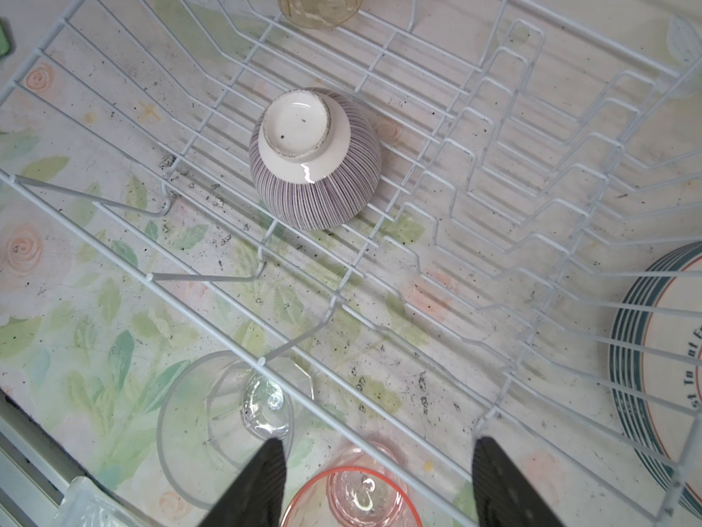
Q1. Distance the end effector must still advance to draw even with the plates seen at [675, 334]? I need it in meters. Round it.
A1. 0.13m

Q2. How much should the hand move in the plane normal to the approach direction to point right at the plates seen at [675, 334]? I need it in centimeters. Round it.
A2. Right by 22cm, down by 6cm

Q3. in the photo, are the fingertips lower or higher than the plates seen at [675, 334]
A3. Lower

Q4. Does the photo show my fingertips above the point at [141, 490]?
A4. Yes

